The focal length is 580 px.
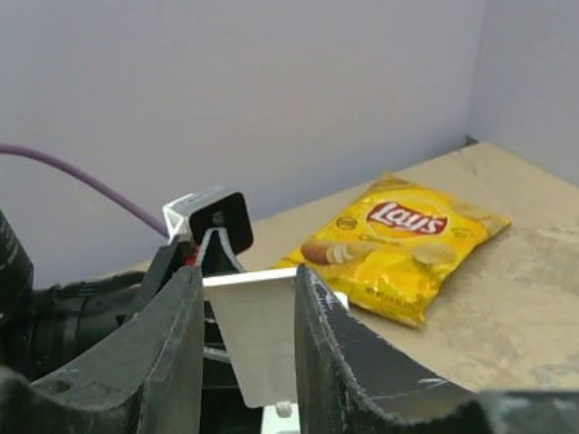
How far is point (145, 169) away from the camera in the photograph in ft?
2.10

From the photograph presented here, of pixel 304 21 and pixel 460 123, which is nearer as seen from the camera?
pixel 304 21

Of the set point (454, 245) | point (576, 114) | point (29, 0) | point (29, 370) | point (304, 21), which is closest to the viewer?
point (29, 370)

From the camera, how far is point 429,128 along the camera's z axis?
0.85m

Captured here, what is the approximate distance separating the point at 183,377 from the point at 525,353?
50.2cm

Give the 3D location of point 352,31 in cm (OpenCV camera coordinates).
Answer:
(7.5, -22.5, 69.8)

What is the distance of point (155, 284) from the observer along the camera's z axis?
26.1 cm

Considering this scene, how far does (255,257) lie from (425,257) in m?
0.19

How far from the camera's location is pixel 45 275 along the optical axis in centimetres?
64.5

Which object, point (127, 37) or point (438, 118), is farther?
point (438, 118)

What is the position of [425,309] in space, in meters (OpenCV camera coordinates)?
(0.127, 0.087, 0.551)

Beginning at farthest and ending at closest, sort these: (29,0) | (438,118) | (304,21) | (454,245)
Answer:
(438,118) > (304,21) > (454,245) > (29,0)

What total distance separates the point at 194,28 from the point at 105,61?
0.326 feet

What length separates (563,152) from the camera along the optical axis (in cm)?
75.5

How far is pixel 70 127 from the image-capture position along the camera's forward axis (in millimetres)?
575

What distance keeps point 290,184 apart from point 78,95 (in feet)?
0.99

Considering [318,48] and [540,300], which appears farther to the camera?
[318,48]

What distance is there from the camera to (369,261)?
57.9 centimetres

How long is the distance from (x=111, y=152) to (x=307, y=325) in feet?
1.80

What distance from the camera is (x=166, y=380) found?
77 millimetres

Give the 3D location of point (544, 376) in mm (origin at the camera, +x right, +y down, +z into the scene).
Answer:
(219, 137, 505)

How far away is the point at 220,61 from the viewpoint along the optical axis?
62.7 centimetres

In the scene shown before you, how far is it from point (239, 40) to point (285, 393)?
515 millimetres
